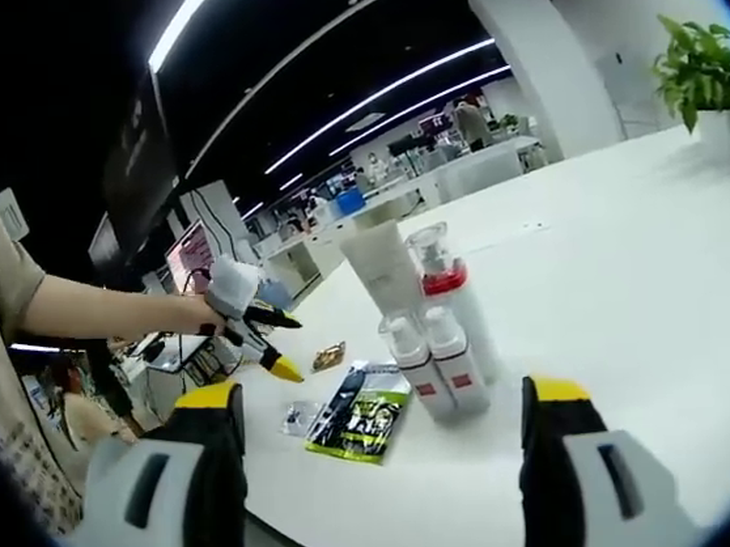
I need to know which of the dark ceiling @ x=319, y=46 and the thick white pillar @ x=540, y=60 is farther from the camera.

The dark ceiling.

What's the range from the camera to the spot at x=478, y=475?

0.16 m.

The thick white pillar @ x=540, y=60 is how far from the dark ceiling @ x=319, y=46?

2.36 m.

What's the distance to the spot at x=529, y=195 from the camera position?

0.67 m.

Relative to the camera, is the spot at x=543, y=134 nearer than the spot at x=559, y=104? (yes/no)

No.

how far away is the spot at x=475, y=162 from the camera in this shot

1.13 m.

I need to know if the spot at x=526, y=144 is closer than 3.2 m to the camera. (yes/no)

Yes.

